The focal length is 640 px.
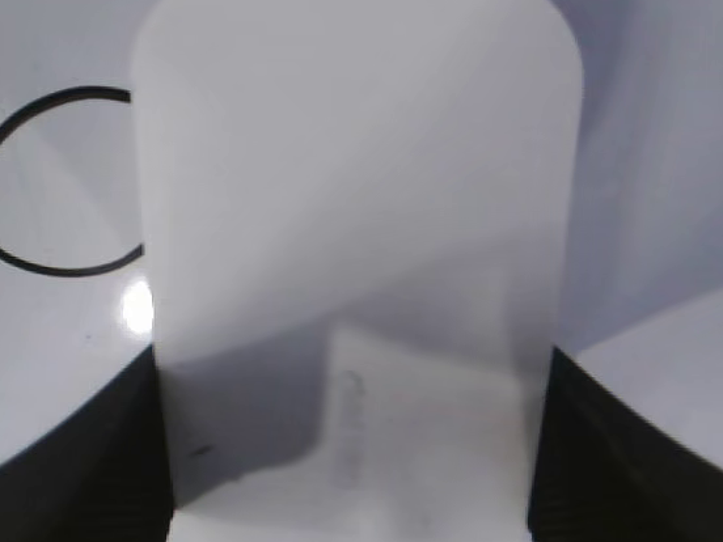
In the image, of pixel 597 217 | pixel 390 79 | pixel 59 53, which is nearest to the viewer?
pixel 390 79

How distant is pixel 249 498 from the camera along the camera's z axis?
0.109 meters

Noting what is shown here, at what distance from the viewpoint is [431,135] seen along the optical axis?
0.088 m

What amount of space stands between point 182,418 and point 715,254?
0.109 m

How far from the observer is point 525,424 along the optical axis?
0.104 meters

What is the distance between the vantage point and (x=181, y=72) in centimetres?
8.6

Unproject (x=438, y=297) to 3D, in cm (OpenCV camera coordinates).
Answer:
(1.1, 0.4, 9.5)

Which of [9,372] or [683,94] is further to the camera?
[9,372]

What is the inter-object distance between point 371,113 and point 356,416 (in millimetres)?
47

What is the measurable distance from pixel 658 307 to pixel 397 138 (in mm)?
82

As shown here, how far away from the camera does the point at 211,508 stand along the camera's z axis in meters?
0.110

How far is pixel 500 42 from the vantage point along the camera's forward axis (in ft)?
0.276

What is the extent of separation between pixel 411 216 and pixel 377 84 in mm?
19

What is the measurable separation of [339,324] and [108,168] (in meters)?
0.057

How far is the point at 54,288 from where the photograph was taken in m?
0.134

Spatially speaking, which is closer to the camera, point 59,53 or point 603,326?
point 59,53

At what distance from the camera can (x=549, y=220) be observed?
9.2 cm

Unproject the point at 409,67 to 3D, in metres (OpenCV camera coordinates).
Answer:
(0.006, -0.027, 0.085)

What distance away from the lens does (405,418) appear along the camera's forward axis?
103 millimetres

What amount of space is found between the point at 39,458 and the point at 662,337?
0.123 m

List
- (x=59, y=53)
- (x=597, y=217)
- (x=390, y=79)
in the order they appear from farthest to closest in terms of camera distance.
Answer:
(x=597, y=217), (x=59, y=53), (x=390, y=79)

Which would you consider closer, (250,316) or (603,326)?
(250,316)

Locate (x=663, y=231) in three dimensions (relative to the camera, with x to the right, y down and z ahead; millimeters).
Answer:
(61, -8, 132)
